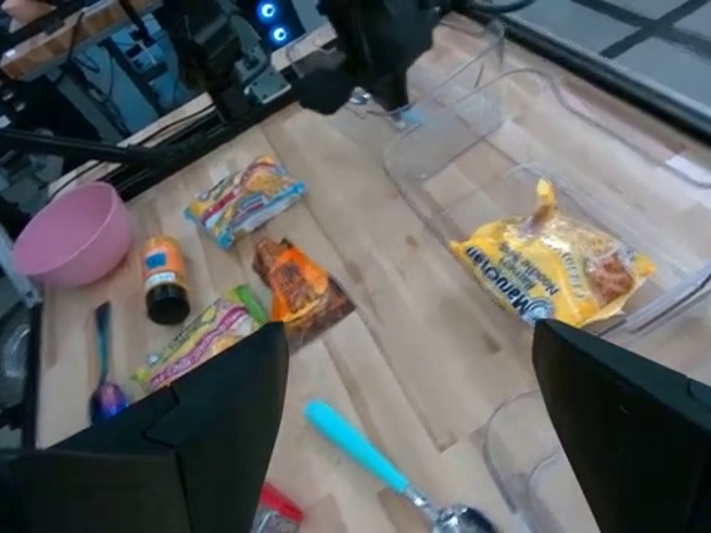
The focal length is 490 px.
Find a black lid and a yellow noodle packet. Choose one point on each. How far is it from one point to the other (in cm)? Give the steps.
Black lid: at (167, 302), depth ≈ 52.0 cm
Yellow noodle packet: at (559, 270), depth ≈ 37.3 cm
Gap across the image ≈ 36.7 cm
Depth gap = 52.0 - 37.3 = 14.7 cm
Total distance = sqrt(gap across the image^2 + depth gap^2) = sqrt(36.7^2 + 14.7^2) = 39.5 cm
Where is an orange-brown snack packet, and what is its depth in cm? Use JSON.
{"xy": [313, 304], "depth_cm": 48.7}
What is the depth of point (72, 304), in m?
0.625
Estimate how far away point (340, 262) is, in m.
0.518
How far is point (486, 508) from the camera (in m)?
0.338
